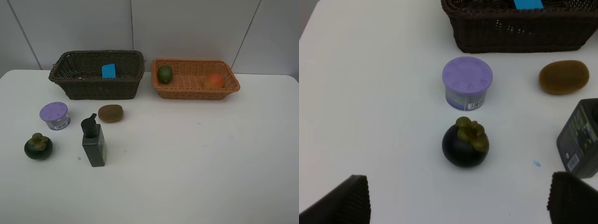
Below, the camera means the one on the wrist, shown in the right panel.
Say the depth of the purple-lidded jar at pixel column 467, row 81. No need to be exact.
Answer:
The camera is 39 cm from the purple-lidded jar at pixel column 467, row 81.
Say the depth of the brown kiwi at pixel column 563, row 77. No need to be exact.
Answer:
The camera is 42 cm from the brown kiwi at pixel column 563, row 77.
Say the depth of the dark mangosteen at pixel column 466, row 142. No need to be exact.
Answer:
The camera is 33 cm from the dark mangosteen at pixel column 466, row 142.
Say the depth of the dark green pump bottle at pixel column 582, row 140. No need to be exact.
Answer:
The camera is 29 cm from the dark green pump bottle at pixel column 582, row 140.
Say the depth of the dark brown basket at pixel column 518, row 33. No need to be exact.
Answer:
The camera is 46 cm from the dark brown basket at pixel column 518, row 33.
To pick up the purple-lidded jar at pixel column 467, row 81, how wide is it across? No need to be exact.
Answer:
About 8 cm, judging by the image.
